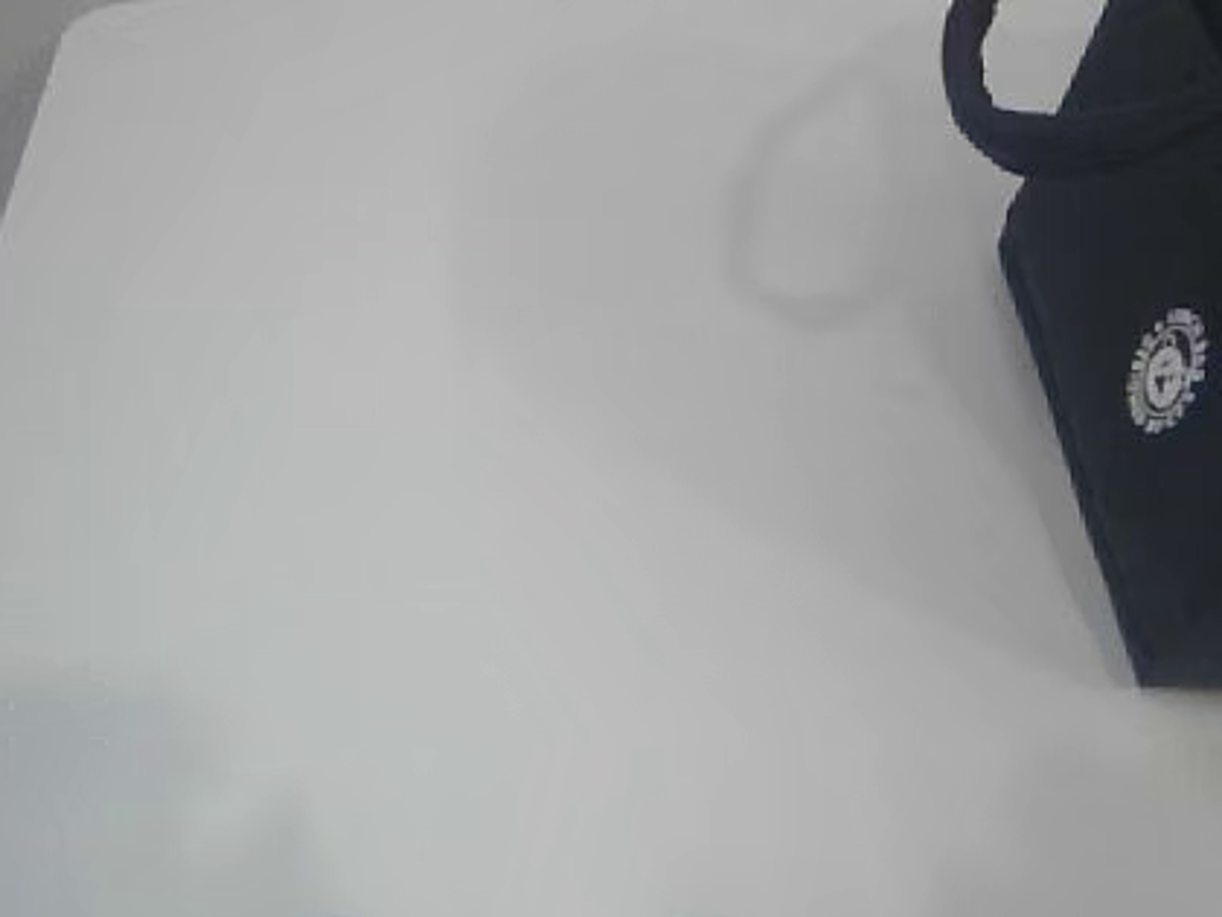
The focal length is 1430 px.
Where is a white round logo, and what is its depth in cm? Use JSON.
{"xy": [1165, 368], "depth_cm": 35.5}
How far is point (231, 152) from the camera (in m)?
0.555
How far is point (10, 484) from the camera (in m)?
0.450
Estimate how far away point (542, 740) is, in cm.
37.7
